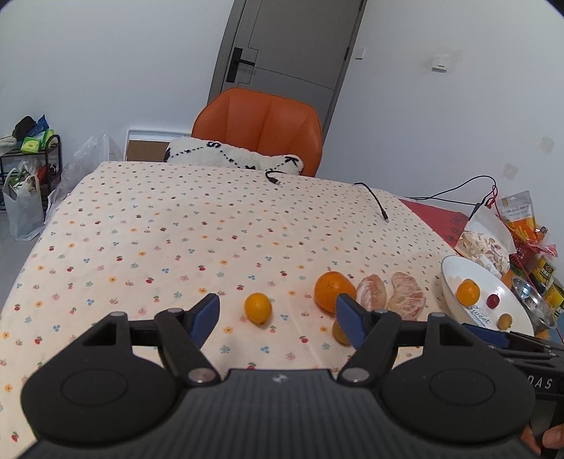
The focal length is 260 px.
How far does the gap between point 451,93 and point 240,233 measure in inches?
46.30

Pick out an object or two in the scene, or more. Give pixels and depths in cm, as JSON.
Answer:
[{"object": "kumquat", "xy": [258, 308], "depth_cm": 21.4}]

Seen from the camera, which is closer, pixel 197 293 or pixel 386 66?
pixel 197 293

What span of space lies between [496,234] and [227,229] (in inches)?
21.44

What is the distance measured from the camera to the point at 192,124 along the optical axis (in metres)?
1.509

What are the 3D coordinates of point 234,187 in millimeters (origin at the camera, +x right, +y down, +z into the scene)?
(-79, -84, 450)

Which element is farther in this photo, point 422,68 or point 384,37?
point 384,37

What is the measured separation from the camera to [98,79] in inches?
43.12

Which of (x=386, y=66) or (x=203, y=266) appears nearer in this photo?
(x=203, y=266)

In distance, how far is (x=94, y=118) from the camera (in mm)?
1225

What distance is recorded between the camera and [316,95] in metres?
1.646

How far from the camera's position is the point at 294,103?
3.003 ft

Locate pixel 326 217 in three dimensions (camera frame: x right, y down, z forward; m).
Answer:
(0.081, -0.032, 0.441)

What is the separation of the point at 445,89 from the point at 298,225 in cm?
111.4

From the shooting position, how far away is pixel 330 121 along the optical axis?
1.786 meters

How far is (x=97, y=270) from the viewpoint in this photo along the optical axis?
0.209 metres

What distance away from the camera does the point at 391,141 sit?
1255mm

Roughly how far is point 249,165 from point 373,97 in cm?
102.6
